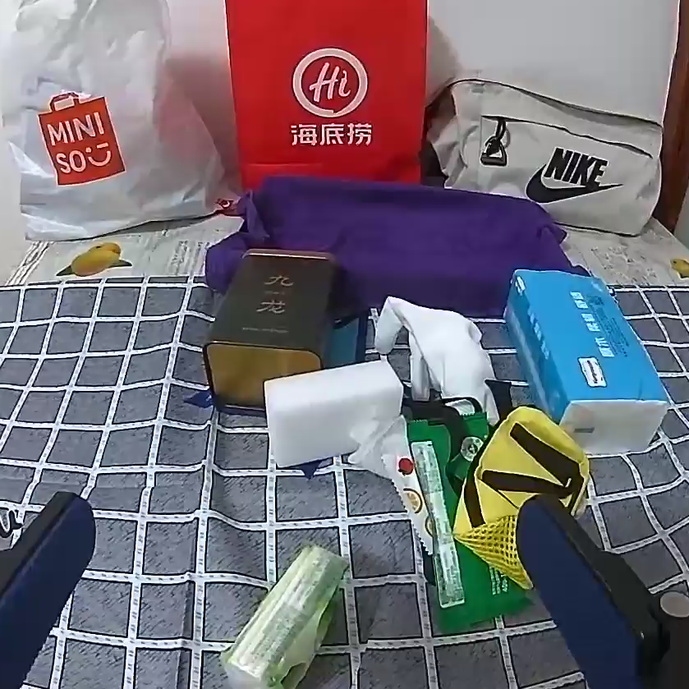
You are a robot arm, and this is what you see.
which is narrower irl: the dark gold-fronted box at <272, 321> or the Miniso bag at <112, 147>? -> dark gold-fronted box
The green packet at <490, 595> is the target. Does the Miniso bag at <112, 147> need to go farther from the camera or closer to it to reach it? Answer with one word. -> closer
Which way in the image, up or down, should the robot move the Miniso bag at <112, 147> to put it at the dark gold-fronted box at <272, 321>? -> down
Which side of the image would the green packet move toward on its way to the Miniso bag at <112, 147>, the left or the right? -> left
To drag the green packet across to the Miniso bag at <112, 147>, does it go up or down in the image? -> up
